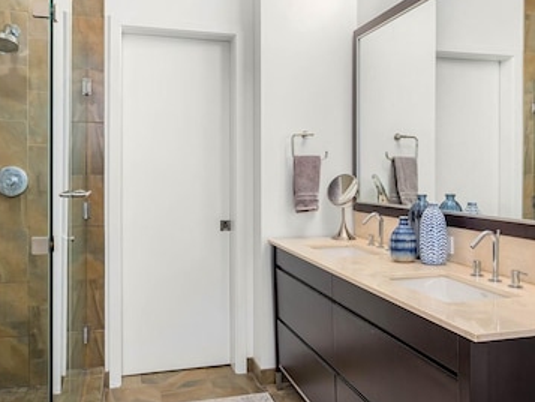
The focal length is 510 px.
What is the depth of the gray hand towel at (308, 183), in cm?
304.5
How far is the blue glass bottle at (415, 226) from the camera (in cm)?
238.4
